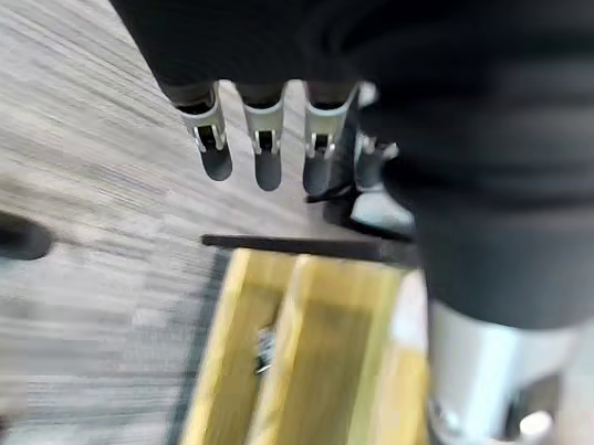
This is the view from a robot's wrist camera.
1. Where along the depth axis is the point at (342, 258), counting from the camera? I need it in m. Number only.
0.437
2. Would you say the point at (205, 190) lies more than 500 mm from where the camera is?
Yes.
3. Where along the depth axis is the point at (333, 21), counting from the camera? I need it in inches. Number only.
2.3
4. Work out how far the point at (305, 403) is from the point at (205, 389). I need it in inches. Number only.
8.3
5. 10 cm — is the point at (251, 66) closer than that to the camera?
Yes.
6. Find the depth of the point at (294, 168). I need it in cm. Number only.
89.8
